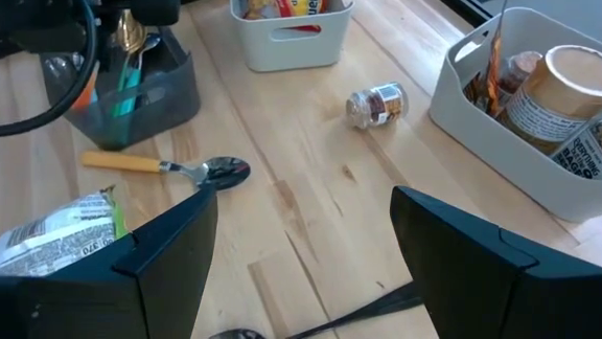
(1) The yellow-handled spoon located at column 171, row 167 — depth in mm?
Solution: 351 mm
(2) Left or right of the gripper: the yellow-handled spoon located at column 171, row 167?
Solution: left
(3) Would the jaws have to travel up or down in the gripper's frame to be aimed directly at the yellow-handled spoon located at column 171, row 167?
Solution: down
